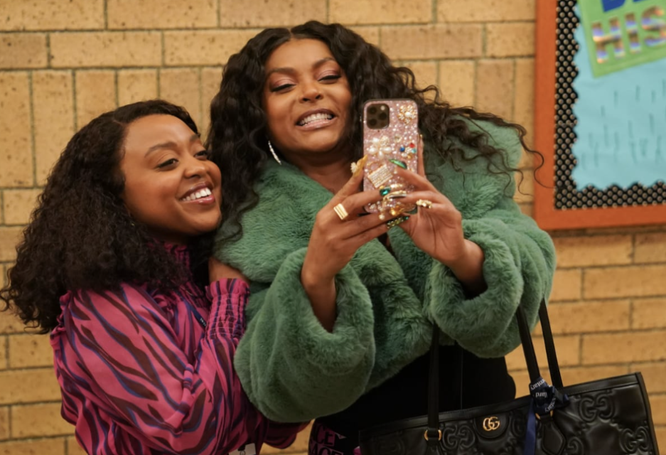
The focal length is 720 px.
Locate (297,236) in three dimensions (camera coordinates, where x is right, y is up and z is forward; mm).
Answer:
(-66, -16, 1329)

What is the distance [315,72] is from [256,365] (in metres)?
0.58

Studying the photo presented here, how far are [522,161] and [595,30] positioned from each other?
0.46 meters

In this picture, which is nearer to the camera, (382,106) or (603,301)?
(382,106)

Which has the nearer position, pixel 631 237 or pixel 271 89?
pixel 271 89

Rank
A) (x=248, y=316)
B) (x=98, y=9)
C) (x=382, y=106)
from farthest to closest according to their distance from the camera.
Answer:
(x=98, y=9) → (x=248, y=316) → (x=382, y=106)

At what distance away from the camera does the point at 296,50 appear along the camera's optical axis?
141 centimetres

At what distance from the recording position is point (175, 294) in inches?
52.7

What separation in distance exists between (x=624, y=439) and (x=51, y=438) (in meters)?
1.81

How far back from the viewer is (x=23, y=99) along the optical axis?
214 cm

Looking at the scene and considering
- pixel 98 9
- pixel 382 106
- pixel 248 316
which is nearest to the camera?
pixel 382 106

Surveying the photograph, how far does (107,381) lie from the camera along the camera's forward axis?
1201 mm

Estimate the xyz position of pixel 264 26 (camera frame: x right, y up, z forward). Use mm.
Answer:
(-210, 618, 2209)

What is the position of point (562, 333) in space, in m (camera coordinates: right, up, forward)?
(0.79, -0.36, 2.46)

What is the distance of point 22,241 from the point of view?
1.49m

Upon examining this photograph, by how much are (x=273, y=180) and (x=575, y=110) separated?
1.29 metres

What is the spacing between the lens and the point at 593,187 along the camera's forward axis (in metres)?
2.35

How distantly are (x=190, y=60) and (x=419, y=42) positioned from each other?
0.72 meters

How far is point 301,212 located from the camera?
1350mm

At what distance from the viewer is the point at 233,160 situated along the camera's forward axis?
1.44 metres

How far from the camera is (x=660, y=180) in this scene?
239 centimetres

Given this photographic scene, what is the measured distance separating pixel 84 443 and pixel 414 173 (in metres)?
0.81
